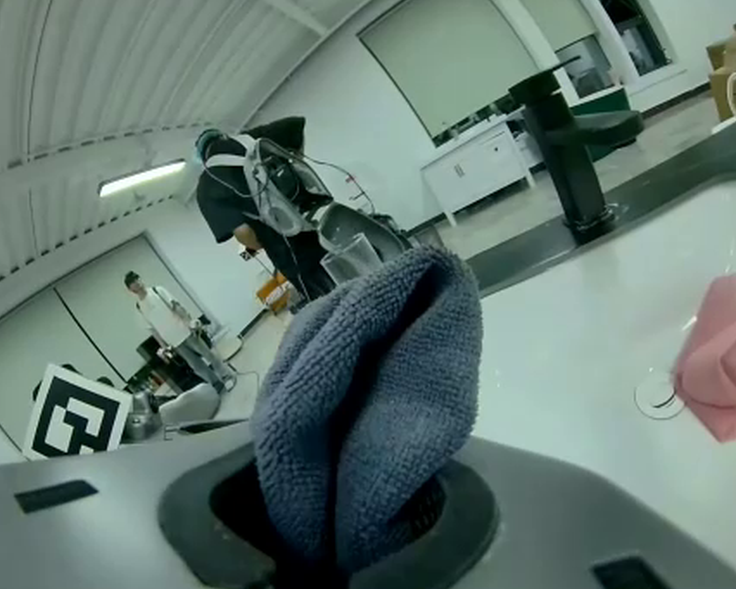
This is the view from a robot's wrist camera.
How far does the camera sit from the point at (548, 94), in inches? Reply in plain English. The distance from the camera to the point at (548, 94) is 8.0 inches.
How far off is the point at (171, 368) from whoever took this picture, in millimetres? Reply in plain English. The depth of the point at (171, 368) is 2997 millimetres.
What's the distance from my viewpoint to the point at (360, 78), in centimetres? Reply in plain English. The depth of the point at (360, 78) is 261.7 centimetres.
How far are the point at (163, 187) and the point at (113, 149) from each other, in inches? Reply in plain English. From the point at (163, 187) to the point at (113, 149) it is 75.8 inches.
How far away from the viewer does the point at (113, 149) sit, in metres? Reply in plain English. From where the picture was taken, the point at (113, 149) is about 1.631 metres away.
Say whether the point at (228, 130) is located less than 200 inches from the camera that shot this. Yes.
